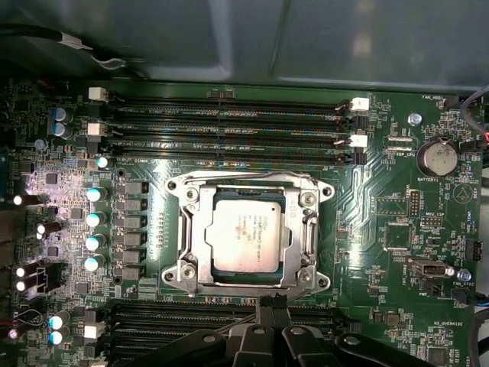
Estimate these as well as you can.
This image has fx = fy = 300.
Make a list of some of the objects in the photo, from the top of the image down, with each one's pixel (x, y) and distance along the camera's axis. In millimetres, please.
black cable: [30, 30]; 128 mm
silver screw: [415, 119]; 182 mm
black RAM slot: [340, 125]; 179 mm
black cable: [478, 128]; 167 mm
black RAM slot: [134, 152]; 184 mm
silver screw: [192, 195]; 181 mm
silver screw: [307, 199]; 180 mm
green motherboard: [398, 231]; 185 mm
metal CPU socket bracket: [241, 233]; 177 mm
silver screw: [188, 271]; 181 mm
silver screw: [464, 275]; 184 mm
silver screw: [305, 276]; 180 mm
silver screw: [351, 340]; 101 mm

